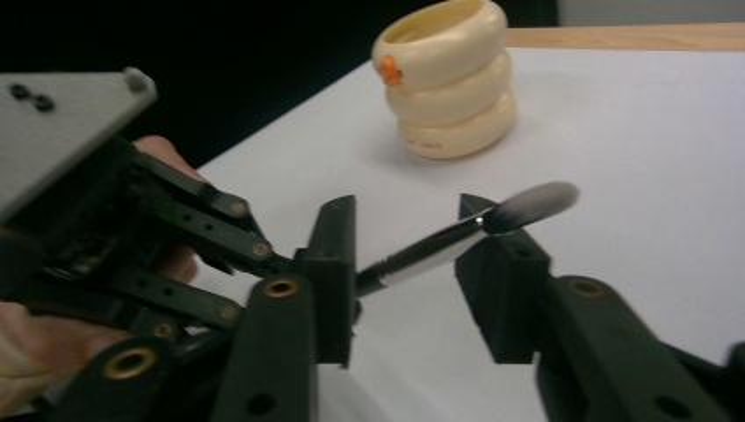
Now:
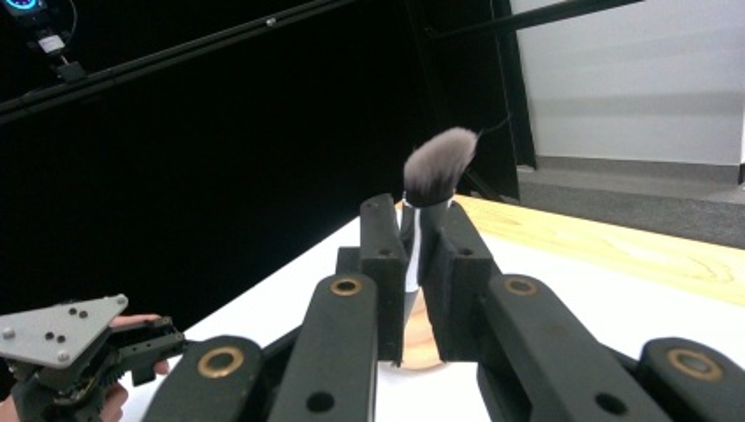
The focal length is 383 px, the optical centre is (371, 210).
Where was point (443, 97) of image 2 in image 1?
out of view
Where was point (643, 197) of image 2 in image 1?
hidden
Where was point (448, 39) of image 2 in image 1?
out of view
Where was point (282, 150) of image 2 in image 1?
[283, 20]
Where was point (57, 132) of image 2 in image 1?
out of view
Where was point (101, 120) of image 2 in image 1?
out of view
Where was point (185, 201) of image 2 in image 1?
[184, 76]
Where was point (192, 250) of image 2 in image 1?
[197, 131]
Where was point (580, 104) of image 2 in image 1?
out of view
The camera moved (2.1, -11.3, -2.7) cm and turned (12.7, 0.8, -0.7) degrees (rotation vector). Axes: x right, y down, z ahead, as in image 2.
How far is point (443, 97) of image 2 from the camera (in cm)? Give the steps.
In image 1: out of view, so can't triangulate
Estimated depth ≈ 145.8 cm
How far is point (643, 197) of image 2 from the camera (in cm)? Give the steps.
In image 1: hidden, so can't triangulate
Estimated depth ≈ 152.1 cm
